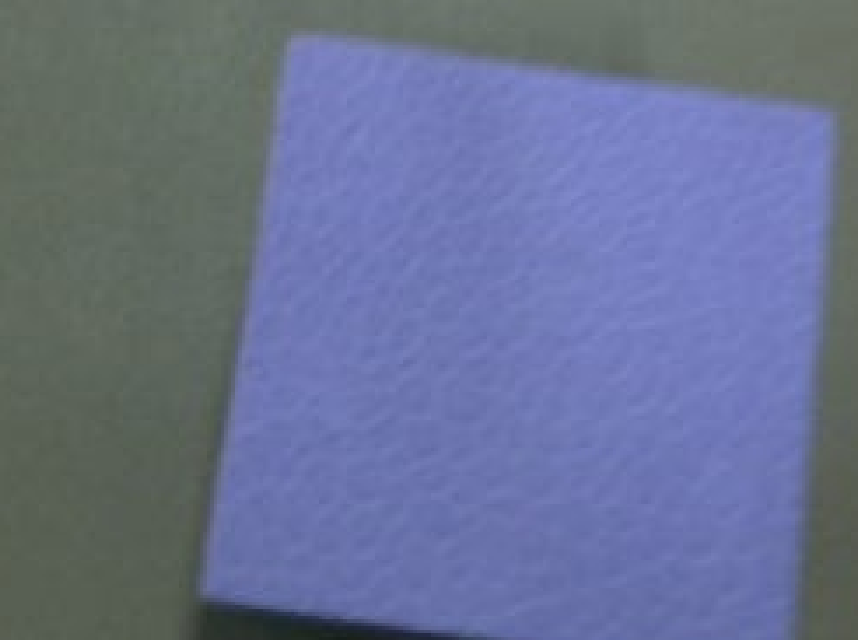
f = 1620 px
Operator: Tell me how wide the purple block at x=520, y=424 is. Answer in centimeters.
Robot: I'd estimate 6.0 cm.
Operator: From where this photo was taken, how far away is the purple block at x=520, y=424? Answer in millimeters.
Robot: 172 mm, roughly.
